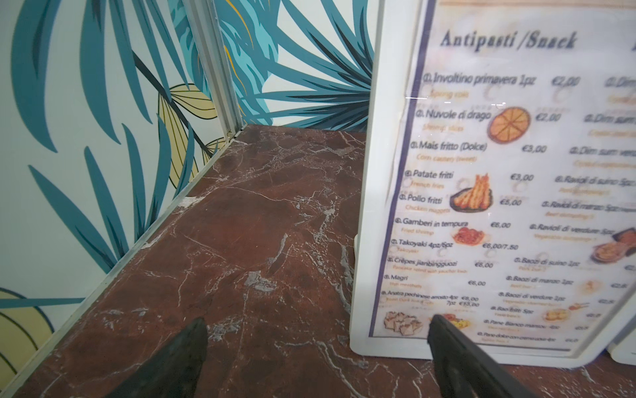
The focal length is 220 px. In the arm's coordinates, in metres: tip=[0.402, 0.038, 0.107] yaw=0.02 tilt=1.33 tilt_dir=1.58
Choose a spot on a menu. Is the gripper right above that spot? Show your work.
Menu: pixel (508, 252)
Going straight down, the gripper lands at: (315, 383)
Error right in the picture ≈ 0.105 m
Error up in the picture ≈ 0.035 m
Picture right, in the arm's axes = (cos(yaw), sin(yaw)) = (cos(0.02), sin(0.02)) = (1.000, 0.020)
Picture up, in the arm's axes = (-sin(yaw), cos(yaw)) = (-0.020, 1.000)
Move = error right · picture right + error up · picture up = 0.105 · (1.000, 0.020) + 0.035 · (-0.020, 1.000) = (0.104, 0.037) m
Target = tip + move = (0.402, 0.038) + (0.104, 0.037) = (0.506, 0.075) m
Length of the move = √(0.104² + 0.037²) = 0.110 m
Lined up (within 0.02 m)? 0.110 ≥ 0.02, so no
